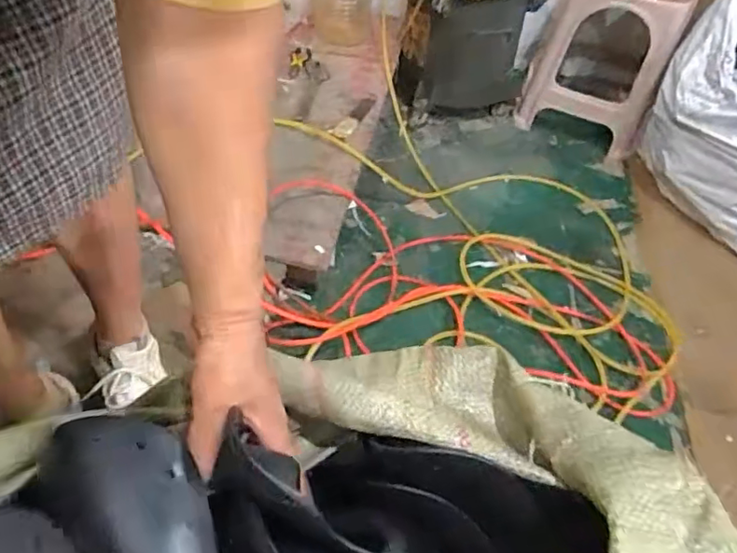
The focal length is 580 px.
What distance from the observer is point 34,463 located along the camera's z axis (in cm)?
32.9

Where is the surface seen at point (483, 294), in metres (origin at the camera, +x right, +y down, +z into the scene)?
(0.234, 0.033, 1.213)

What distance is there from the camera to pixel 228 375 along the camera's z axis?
0.352 m

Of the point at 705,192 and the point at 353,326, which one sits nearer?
the point at 353,326

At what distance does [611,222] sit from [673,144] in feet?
0.735

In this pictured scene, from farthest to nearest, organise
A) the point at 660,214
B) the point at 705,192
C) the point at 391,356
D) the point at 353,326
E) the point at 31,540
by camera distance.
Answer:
the point at 660,214 > the point at 705,192 > the point at 353,326 > the point at 391,356 > the point at 31,540

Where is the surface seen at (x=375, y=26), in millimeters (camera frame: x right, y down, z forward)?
(16, -686, 1536)

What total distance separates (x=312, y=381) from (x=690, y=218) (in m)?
1.322

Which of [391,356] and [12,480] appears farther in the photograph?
[391,356]

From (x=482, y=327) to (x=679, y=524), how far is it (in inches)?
34.27

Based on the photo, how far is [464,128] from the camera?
173.1cm

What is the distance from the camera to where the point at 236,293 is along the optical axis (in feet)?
1.174

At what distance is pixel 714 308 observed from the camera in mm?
1336

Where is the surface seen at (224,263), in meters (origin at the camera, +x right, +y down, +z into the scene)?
(-0.090, -0.009, 0.353)

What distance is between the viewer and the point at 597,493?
12.44 inches

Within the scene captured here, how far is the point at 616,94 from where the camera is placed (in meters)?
1.885

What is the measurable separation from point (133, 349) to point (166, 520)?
468 millimetres

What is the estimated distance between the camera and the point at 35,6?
16.67 inches

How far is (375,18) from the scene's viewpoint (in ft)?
5.030

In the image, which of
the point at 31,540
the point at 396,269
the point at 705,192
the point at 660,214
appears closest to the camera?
the point at 31,540

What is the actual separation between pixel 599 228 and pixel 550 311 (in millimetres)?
347

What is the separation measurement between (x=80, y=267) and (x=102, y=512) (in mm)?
415

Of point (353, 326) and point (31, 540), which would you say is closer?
point (31, 540)
